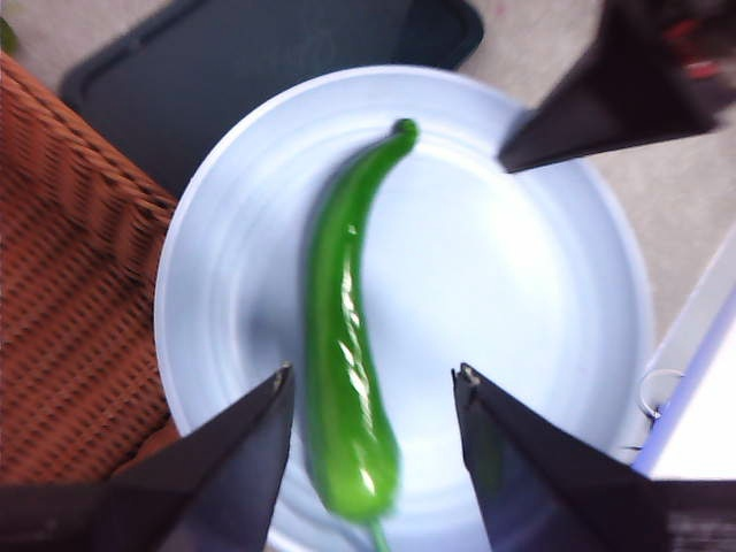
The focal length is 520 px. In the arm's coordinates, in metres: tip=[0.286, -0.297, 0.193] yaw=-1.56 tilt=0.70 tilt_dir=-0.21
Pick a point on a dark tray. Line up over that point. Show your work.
Dark tray: at (167, 89)
Spot straight below the gripper: (343, 406)
Gap right in the picture ≈ -0.105 m
Gap up in the picture ≈ 0.206 m
Picture right, in the arm's axes = (cos(yaw), sin(yaw)) = (cos(-1.56), sin(-1.56)) = (0.011, -1.000)
Picture up, in the arm's axes = (-sin(yaw), cos(yaw)) = (1.000, 0.011)
Move = gap right × picture right + gap up × picture up = -0.105 × (0.011, -1.000) + 0.206 × (1.000, 0.011) = (0.205, 0.107) m
Target = tip + move = (0.286, -0.297) + (0.205, 0.107) = (0.491, -0.190) m
Length of the move = √(0.205² + 0.107²) = 0.231 m
Lined up to begin with (within 0.02 m)? 0.231 ≥ 0.02, so no
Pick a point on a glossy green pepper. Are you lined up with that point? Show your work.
Glossy green pepper: at (353, 449)
Spot straight below the gripper: (343, 406)
Gap right in the picture ≈ 0.004 m
Gap up in the picture ≈ -0.015 m
Picture right, in the arm's axes = (cos(yaw), sin(yaw)) = (cos(-1.56), sin(-1.56)) = (0.011, -1.000)
Picture up, in the arm's axes = (-sin(yaw), cos(yaw)) = (1.000, 0.011)
Move = gap right × picture right + gap up × picture up = 0.004 × (0.011, -1.000) + (-0.015) × (1.000, 0.011) = (-0.015, -0.004) m
Target = tip + move = (0.286, -0.297) + (-0.015, -0.004) = (0.271, -0.301) m
Length of the move = √((-0.015)² + (-0.004)²) = 0.016 m
Lined up (within 0.02 m)? 0.016 < 0.02, so yes
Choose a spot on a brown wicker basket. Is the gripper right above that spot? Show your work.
Brown wicker basket: at (83, 217)
Spot straight below the gripper: (343, 406)
Gap right in the picture ≈ -0.136 m
Gap up in the picture ≈ 0.107 m
Picture right, in the arm's axes = (cos(yaw), sin(yaw)) = (cos(-1.56), sin(-1.56)) = (0.011, -1.000)
Picture up, in the arm's axes = (-sin(yaw), cos(yaw)) = (1.000, 0.011)
Move = gap right × picture right + gap up × picture up = -0.136 × (0.011, -1.000) + 0.107 × (1.000, 0.011) = (0.106, 0.137) m
Target = tip + move = (0.286, -0.297) + (0.106, 0.137) = (0.392, -0.160) m
Length of the move = √(0.106² + 0.137²) = 0.173 m
Lined up (within 0.02 m)? 0.173 ≥ 0.02, so no
